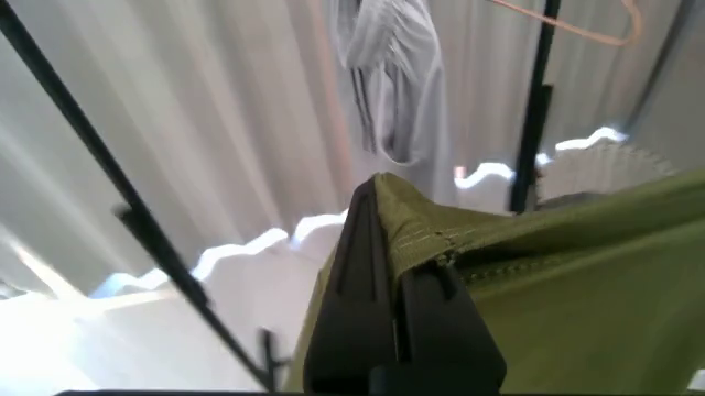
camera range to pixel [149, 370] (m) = 1.134
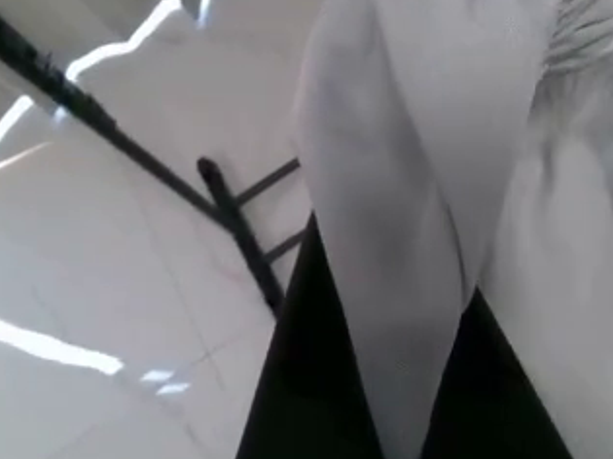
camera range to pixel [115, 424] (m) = 1.206
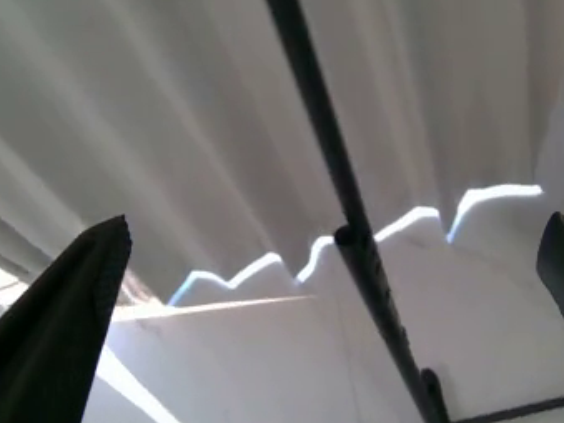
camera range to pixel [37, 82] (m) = 1.051
